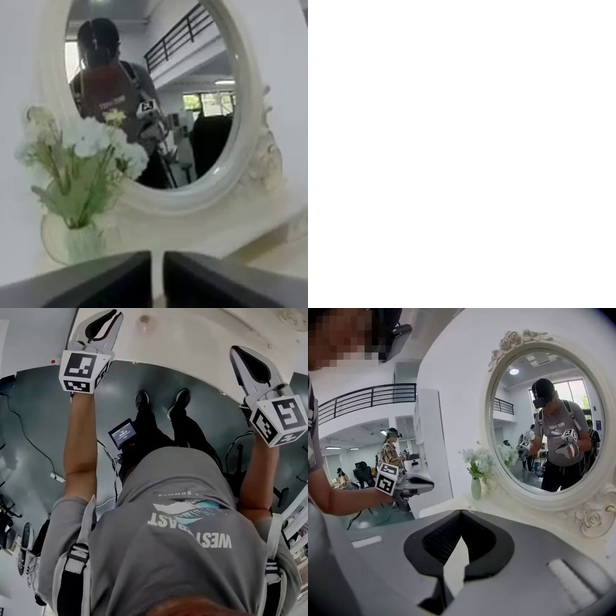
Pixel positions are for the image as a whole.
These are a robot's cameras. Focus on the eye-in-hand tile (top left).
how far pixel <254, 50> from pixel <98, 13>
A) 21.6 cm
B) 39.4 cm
B) 39.4 cm
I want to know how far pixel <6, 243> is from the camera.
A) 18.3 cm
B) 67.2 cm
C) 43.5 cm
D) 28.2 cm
D) 28.2 cm
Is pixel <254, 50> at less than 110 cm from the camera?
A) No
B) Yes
B) Yes
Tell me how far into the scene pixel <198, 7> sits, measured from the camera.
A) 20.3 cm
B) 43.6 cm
B) 43.6 cm
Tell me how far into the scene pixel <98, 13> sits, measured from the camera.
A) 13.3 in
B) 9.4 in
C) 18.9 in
A) 13.3 in
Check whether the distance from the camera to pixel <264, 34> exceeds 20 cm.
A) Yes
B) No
A) Yes
